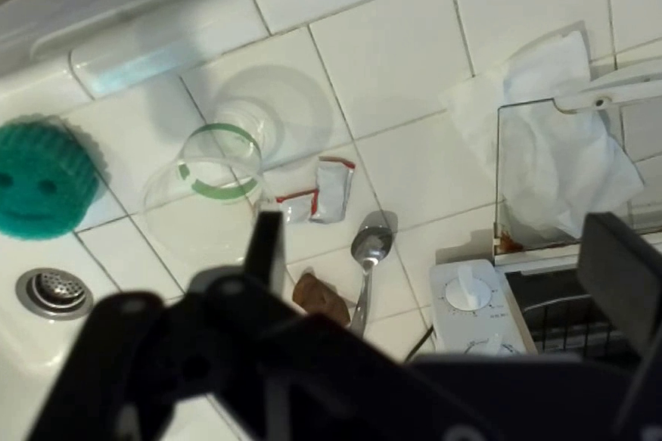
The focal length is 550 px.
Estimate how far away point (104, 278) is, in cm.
56.0
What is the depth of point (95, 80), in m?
0.445
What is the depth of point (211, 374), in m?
0.115
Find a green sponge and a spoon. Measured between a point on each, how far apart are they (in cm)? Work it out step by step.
Green sponge: pixel (31, 167), depth ≈ 44.0 cm
Spoon: pixel (371, 246), depth ≈ 52.1 cm
Difference in the image plane ≈ 28.5 cm
Depth difference = 52.1 − 44.0 = 8.1 cm
Straight-line distance = √(difference in the image plane² + depth difference²) = √(28.5² + 8.1²) = 29.6 cm
